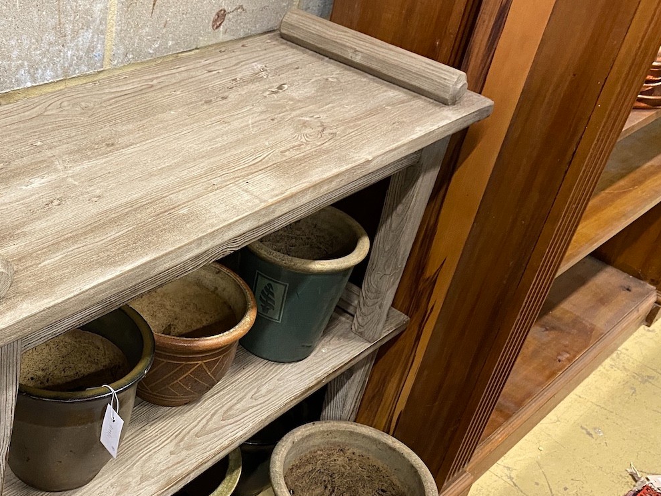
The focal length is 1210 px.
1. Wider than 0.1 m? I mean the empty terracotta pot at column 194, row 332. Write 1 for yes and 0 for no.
1
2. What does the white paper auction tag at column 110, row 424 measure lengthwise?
Approx. 0.09 m
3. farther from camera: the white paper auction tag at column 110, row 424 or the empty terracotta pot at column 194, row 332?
The empty terracotta pot
